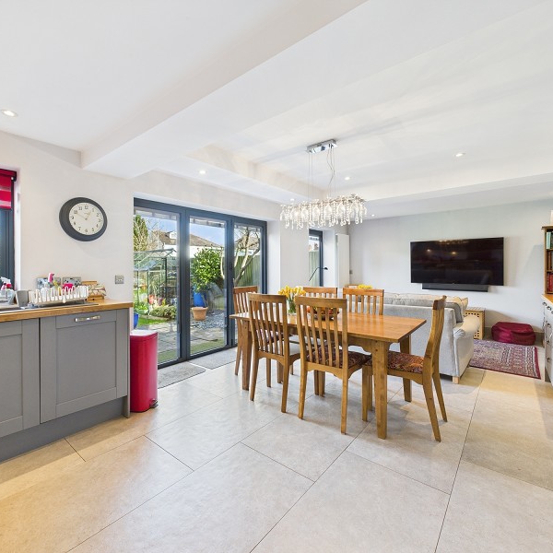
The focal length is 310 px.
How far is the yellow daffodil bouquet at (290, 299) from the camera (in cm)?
323.0
